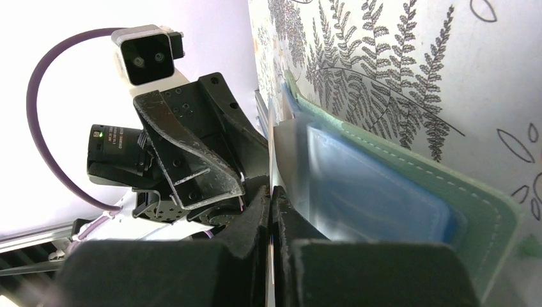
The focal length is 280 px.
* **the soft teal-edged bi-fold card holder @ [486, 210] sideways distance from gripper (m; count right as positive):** 0.06
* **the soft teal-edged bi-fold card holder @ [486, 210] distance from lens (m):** 0.08
